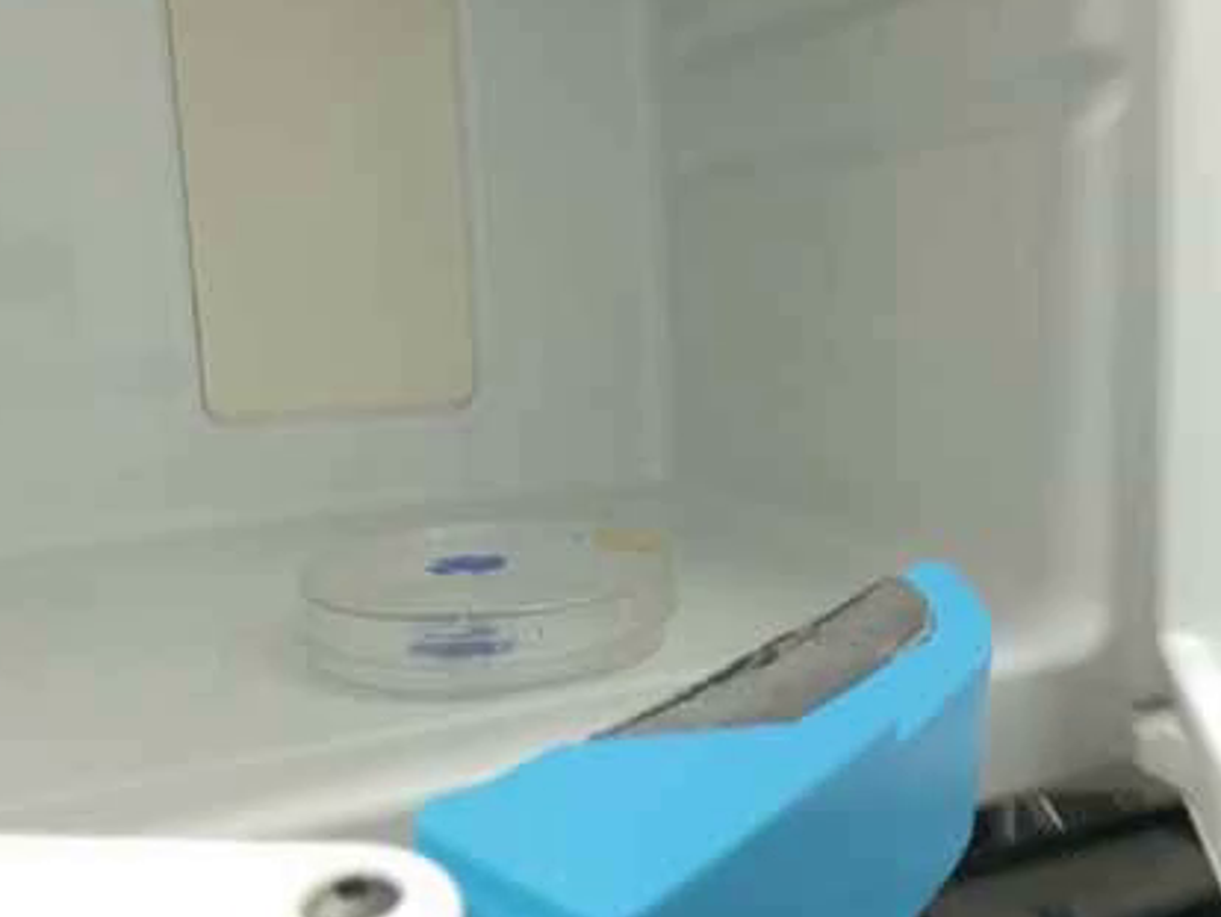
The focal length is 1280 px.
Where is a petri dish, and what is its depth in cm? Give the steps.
Location: (485, 614)
Edge pixels: (308, 607), (673, 607)
Apparent size = 673 - 308 = 365 px
True size ~ 10.0 cm
Depth = focal length * true size / apparent size = 1280 * 10.0 / 365 = 35.1 cm
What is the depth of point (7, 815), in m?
0.247
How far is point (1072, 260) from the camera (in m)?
0.325
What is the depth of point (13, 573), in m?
0.437
